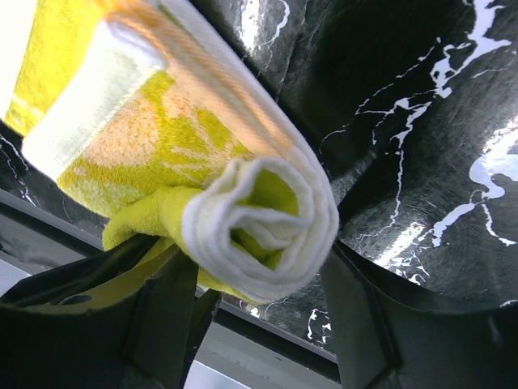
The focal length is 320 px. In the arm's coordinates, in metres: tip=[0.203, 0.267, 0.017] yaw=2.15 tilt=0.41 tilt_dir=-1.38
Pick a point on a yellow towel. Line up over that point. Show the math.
Yellow towel: at (157, 131)
Spot straight below the gripper: (266, 223)
Error right in the image ≈ -0.040 m
Error up in the image ≈ 0.052 m
Image right, in the arm's axes = (cos(yaw), sin(yaw)) = (cos(2.15), sin(2.15)) = (-0.547, 0.837)
Image up, in the arm's axes = (-sin(yaw), cos(yaw)) = (-0.837, -0.547)
Move = error right · image right + error up · image up = -0.040 · (-0.547, 0.837) + 0.052 · (-0.837, -0.547) = (-0.022, -0.062) m
Goal = tip + move = (0.203, 0.267) + (-0.022, -0.062) = (0.181, 0.205) m
Distance to move = √((-0.022)² + (-0.062)²) = 0.066 m
Lined up before the move (within 0.02 m)? 0.066 ≥ 0.02, so no
